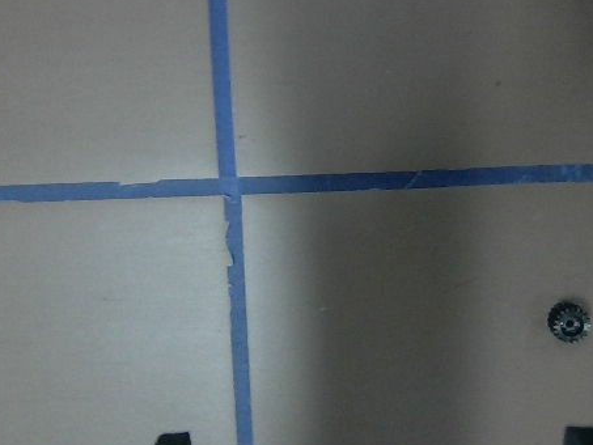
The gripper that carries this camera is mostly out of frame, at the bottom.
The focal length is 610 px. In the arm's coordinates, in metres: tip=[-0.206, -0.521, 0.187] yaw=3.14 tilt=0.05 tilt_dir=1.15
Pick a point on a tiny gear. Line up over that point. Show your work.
Tiny gear: at (568, 321)
Spot straight below the gripper: (357, 268)
Gap right in the picture: about 0.123 m
Gap up in the picture: about -0.034 m
Picture right, in the arm's axes = (cos(yaw), sin(yaw)) = (cos(3.14), sin(3.14)) = (-1.000, 0.002)
Picture up, in the arm's axes = (-sin(yaw), cos(yaw)) = (-0.002, -1.000)
Move = gap right * picture right + gap up * picture up = 0.123 * (-1.000, 0.002) + (-0.034) * (-0.002, -1.000) = (-0.123, 0.034) m
New position = tip + move = (-0.206, -0.521) + (-0.123, 0.034) = (-0.329, -0.487) m
Length of the move = sqrt((-0.123)^2 + 0.034^2) = 0.128 m
Lined up to begin with (within 0.02 m)? 0.128 >= 0.02, so no
